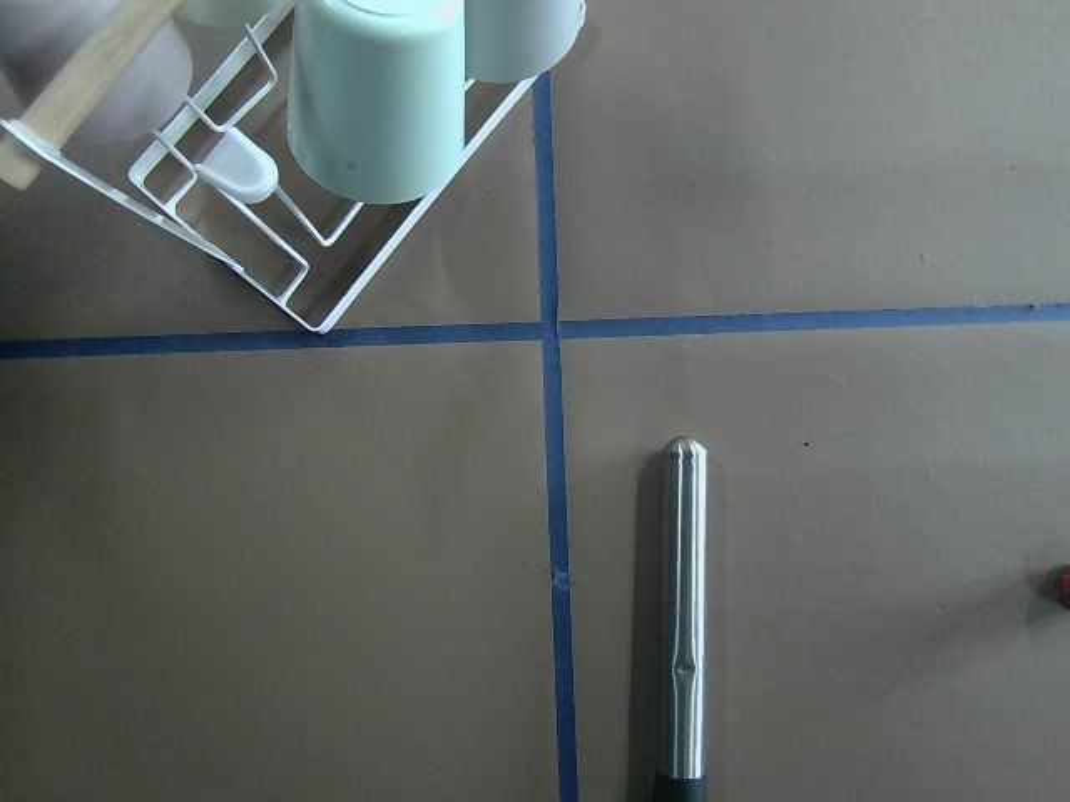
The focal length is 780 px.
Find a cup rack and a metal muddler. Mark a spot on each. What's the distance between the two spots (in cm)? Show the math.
Cup rack: pixel (218, 176), depth ~ 26.1 cm
Metal muddler: pixel (681, 736), depth ~ 39.8 cm
Difference across the image ~ 30.6 cm
Depth difference = 39.8 - 26.1 = 13.7 cm
Distance = sqrt(difference across the image**2 + depth difference**2) = sqrt(30.6**2 + 13.7**2) = 33.5 cm
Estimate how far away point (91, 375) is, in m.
0.413
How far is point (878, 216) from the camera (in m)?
0.425
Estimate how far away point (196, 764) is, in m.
0.408
